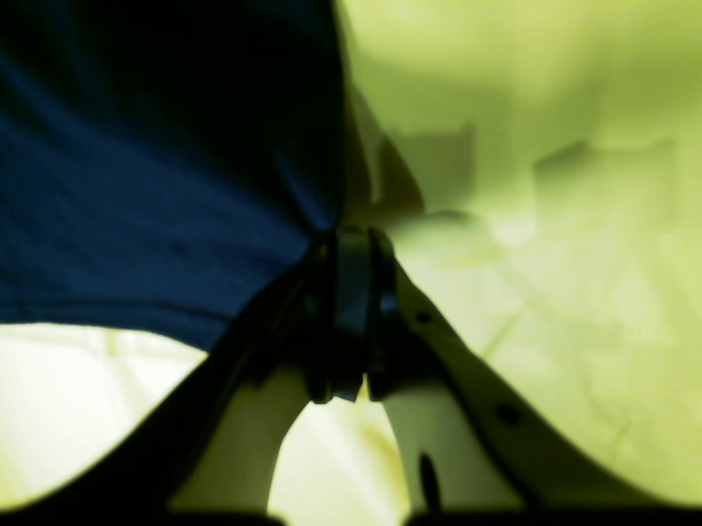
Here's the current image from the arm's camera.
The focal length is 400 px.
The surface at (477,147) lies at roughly 17.7 cm from the camera.
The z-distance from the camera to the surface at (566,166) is 16.9 cm.
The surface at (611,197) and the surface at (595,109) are 3.6 cm apart.
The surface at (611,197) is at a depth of 16.7 cm.
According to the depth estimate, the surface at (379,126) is 18.7 cm from the camera.
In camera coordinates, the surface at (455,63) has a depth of 16.9 cm.
